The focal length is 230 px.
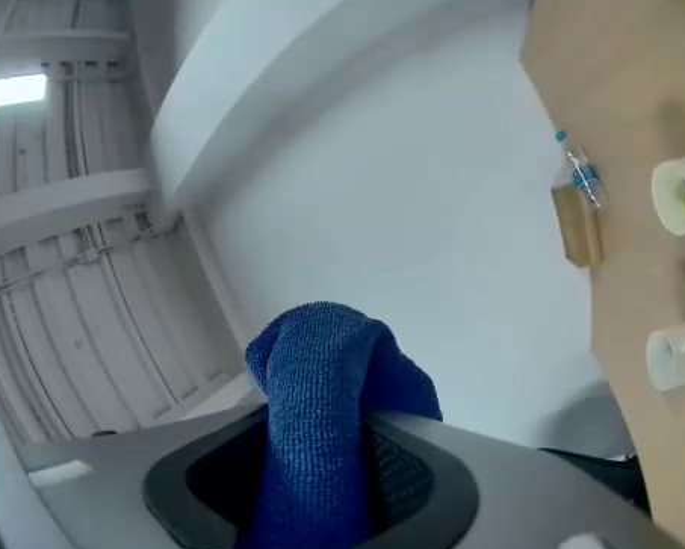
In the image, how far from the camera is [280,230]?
1087 mm

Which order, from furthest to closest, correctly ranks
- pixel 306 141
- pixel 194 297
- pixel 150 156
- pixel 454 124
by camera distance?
pixel 194 297
pixel 150 156
pixel 306 141
pixel 454 124

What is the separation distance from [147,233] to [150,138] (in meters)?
0.689

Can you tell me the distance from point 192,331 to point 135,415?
733 mm

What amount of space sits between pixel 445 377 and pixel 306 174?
3.498 ft

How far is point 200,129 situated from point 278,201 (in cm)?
49.7

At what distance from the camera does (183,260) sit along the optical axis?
1.435 m

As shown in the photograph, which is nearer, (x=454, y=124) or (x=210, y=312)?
(x=454, y=124)

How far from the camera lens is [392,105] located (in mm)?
701

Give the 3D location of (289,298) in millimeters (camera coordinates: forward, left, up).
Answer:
(1199, 285, -130)

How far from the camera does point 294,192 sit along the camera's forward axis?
0.987 meters

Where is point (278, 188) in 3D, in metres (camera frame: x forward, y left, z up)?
(1.015, 0.290, 0.409)

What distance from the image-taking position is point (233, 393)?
1329 millimetres

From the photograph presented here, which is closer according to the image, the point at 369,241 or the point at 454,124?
the point at 454,124

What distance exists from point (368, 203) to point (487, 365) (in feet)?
2.624

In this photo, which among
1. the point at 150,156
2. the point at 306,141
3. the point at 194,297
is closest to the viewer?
the point at 306,141

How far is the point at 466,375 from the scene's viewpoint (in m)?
0.866

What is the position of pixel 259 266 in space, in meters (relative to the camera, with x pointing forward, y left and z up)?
(1.234, 0.469, 0.048)

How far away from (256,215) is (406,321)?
2.948 ft

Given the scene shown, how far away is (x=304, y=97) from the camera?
820mm

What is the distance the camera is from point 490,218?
68.5 cm

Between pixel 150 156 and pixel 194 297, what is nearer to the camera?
pixel 150 156

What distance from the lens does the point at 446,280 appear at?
810 millimetres
